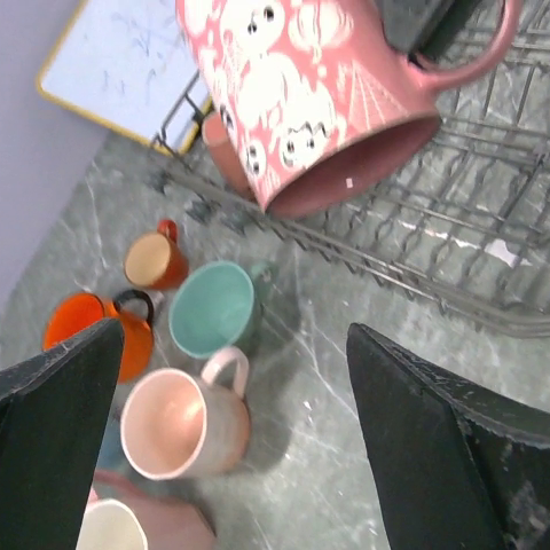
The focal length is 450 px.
Input: With x set to the pink patterned cup at x=327, y=109's center column, would img[:, :x] contain the light blue cup at x=214, y=314's center?
a. no
b. yes
Output: b
Input: Is a rightward move in the image the correct choice for getting from the light blue cup at x=214, y=314 to the pink patterned cup at x=327, y=109?
a. no
b. yes
Output: b
